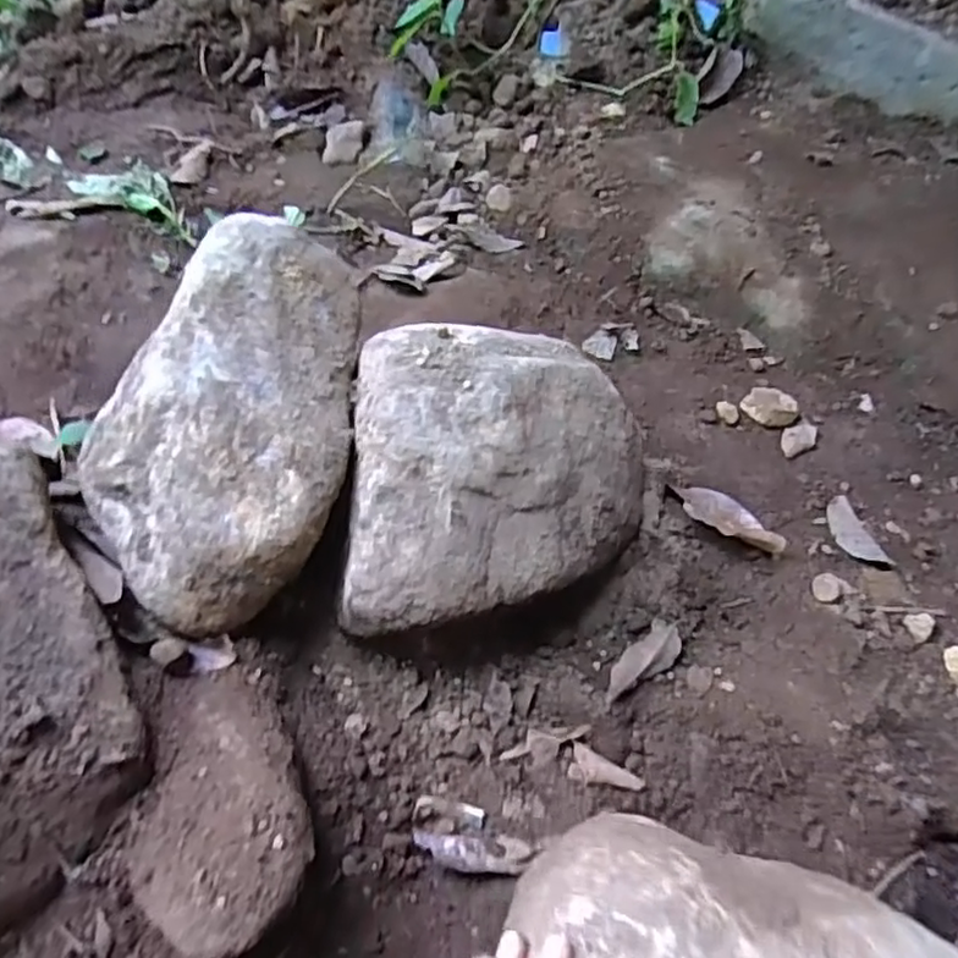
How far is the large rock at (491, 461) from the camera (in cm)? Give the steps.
Opposite edges: (447, 323), (447, 622)
True size ≈ 22.0 cm
Apparent size = 622 − 323 = 299 px
Focal length ≈ 790 px
Distance = focal length × true size ÷ apparent size = 790 × 22.0 ÷ 299 = 58.1 cm
